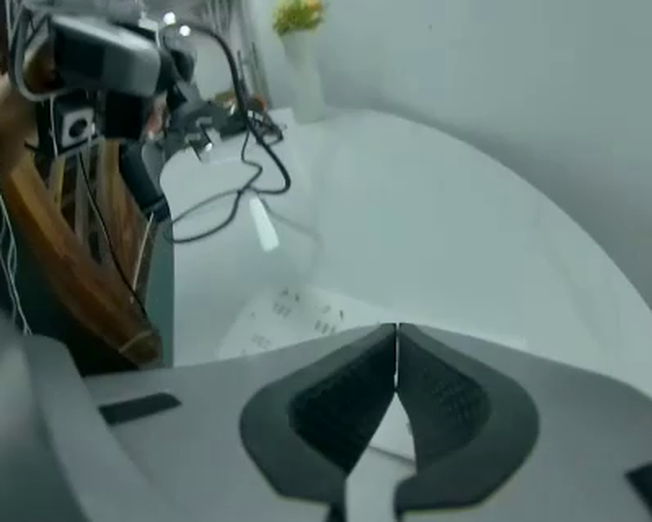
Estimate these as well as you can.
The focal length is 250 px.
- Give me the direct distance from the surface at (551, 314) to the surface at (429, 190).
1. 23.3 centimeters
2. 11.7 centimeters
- 1.
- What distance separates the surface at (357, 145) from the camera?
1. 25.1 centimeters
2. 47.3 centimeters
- 2.
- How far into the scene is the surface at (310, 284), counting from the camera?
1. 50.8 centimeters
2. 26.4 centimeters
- 2.
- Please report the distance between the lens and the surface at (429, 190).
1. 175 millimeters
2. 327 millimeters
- 2.
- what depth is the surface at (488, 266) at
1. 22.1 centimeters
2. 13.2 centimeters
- 1.
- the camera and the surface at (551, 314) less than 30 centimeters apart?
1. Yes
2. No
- 1.
